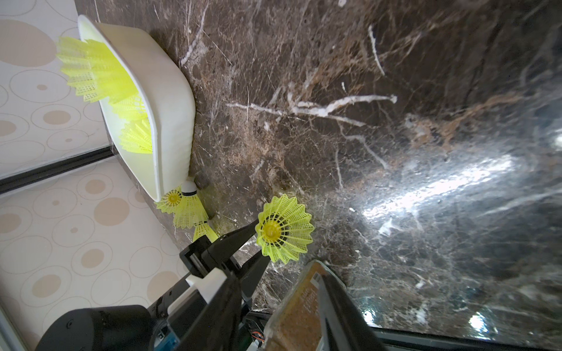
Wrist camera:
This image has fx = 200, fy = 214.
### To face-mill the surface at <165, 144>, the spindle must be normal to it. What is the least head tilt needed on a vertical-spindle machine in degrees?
79°

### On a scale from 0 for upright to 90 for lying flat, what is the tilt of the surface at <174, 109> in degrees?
10°

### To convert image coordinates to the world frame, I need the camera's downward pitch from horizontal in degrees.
42°

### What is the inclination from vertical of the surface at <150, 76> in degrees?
12°

